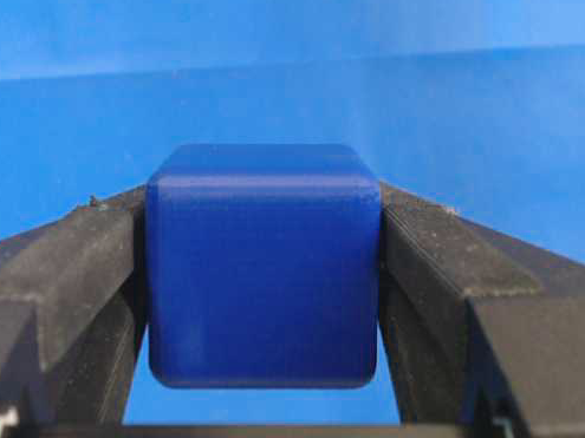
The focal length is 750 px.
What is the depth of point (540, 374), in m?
0.09
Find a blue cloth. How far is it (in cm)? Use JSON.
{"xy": [267, 7], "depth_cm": 36.3}
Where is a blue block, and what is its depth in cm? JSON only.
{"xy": [261, 263], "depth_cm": 13.5}
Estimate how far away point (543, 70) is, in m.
0.37
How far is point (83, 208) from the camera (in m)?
0.14
